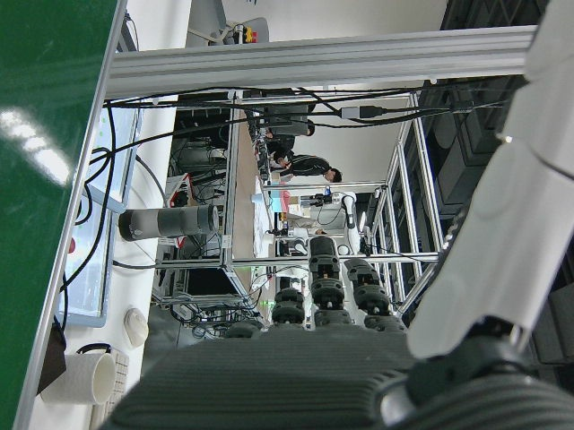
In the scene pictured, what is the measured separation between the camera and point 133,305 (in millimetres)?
1043

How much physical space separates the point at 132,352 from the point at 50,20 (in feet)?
2.937

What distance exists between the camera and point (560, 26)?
0.084 metres

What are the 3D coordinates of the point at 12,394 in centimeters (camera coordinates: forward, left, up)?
(24.8, 16.6, -10.6)

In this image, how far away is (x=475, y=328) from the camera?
8.2 centimetres

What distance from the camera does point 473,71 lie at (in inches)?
21.37

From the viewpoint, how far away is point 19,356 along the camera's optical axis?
0.256 m

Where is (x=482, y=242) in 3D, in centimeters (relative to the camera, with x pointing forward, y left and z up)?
(8.2, -3.8, -0.5)

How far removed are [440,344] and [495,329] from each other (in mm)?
11

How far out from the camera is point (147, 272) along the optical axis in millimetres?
1145

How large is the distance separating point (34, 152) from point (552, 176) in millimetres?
301

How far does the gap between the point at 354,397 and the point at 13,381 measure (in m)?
0.253

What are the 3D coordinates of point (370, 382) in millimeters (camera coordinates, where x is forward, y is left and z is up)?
(87, -17, -34)

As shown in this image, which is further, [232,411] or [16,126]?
[16,126]

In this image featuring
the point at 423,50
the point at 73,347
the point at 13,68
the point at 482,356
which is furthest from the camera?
the point at 73,347

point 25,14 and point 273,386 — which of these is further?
point 25,14

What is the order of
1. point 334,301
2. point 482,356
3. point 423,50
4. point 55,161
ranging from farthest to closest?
point 423,50
point 55,161
point 334,301
point 482,356

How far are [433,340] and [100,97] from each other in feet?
1.224

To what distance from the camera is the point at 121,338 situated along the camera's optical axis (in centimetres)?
97.4

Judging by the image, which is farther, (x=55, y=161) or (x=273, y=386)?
(x=55, y=161)

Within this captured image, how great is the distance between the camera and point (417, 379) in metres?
0.086

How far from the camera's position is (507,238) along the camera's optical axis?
7.8 centimetres

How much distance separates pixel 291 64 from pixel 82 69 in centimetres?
28.2
